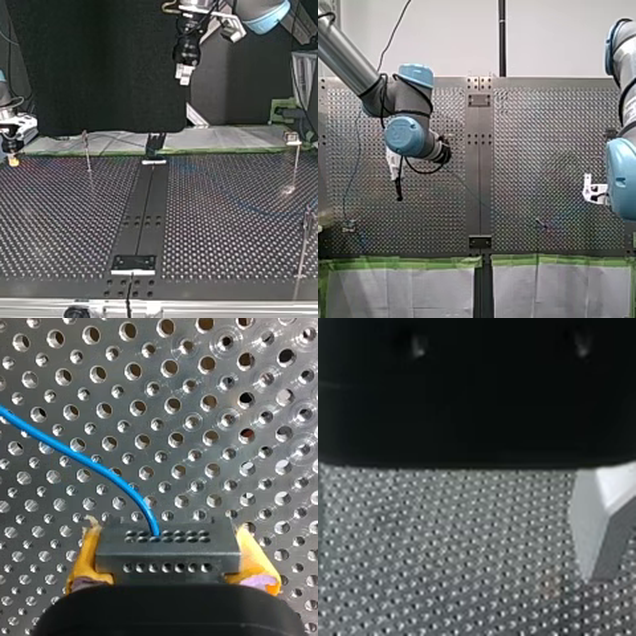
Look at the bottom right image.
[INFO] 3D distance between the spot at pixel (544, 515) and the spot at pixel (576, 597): 5.4 in
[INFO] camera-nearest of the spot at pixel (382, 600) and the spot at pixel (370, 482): the spot at pixel (382, 600)
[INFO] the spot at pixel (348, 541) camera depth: 29.0 in
